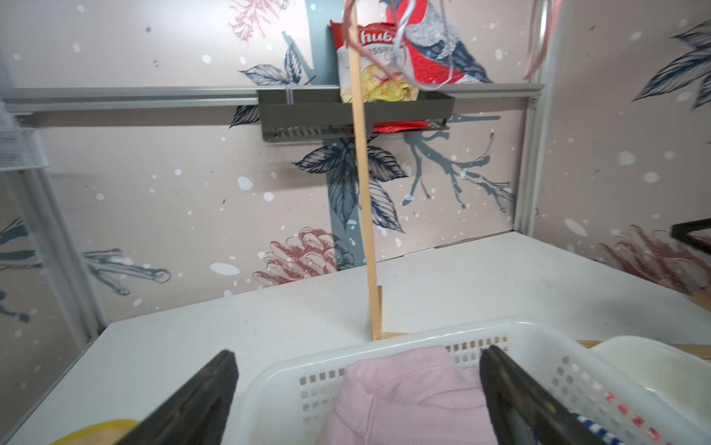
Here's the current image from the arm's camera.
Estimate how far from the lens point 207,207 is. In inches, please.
roughly 22.9 inches
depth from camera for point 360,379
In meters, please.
roughly 0.198 meters
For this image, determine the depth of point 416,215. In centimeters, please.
roughly 78.3 centimeters
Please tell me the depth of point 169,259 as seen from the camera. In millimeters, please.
roughly 575 millimeters
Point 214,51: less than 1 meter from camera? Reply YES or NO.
YES
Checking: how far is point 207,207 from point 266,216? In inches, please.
roughly 5.2 inches
